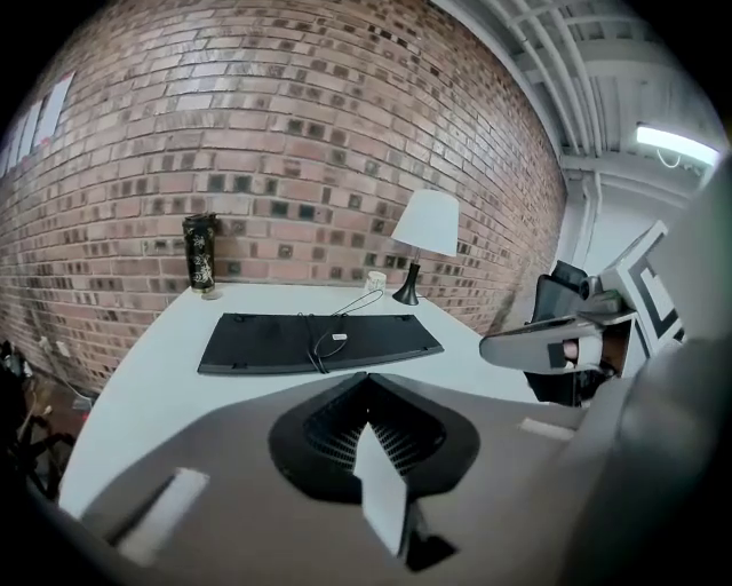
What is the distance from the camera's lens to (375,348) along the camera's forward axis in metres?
0.301

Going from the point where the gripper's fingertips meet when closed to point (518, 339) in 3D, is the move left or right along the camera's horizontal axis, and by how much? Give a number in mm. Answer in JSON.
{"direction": "right", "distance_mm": 114}

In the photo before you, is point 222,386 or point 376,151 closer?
point 222,386

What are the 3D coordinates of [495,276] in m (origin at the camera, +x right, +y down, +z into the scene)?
(0.919, -0.105, 1.050)

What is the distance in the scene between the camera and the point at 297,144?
0.382 m

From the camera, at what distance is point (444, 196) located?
426 millimetres

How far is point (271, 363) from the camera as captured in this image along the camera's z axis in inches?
8.57

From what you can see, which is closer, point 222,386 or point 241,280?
point 222,386

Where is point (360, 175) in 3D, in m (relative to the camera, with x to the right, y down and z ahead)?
(-0.014, -0.365, 0.487)

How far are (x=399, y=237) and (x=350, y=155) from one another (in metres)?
0.300

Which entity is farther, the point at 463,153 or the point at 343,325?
the point at 463,153

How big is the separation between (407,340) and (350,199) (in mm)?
444

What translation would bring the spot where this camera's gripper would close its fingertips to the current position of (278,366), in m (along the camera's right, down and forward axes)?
(-0.130, 0.054, 0.108)

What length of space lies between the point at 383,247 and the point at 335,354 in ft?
1.485

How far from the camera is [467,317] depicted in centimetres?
107.3

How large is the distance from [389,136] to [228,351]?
71.3 cm

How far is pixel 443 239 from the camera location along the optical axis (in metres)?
0.455

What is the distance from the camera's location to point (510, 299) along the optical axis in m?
1.347

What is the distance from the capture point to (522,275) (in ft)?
4.217

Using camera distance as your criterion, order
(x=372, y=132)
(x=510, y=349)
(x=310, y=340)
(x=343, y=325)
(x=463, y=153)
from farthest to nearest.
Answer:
(x=463, y=153) → (x=372, y=132) → (x=343, y=325) → (x=310, y=340) → (x=510, y=349)

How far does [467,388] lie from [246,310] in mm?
482

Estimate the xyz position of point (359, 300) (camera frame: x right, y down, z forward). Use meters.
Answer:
(-0.017, 0.029, 0.534)

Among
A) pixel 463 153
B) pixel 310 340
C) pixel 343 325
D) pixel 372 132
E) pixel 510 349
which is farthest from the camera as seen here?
pixel 463 153

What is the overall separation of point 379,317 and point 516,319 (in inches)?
86.46

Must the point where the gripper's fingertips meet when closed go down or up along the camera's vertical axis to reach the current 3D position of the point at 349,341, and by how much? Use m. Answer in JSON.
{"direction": "down", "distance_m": 0.037}

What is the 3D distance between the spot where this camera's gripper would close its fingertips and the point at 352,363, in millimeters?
171

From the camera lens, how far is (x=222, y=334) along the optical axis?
228 millimetres
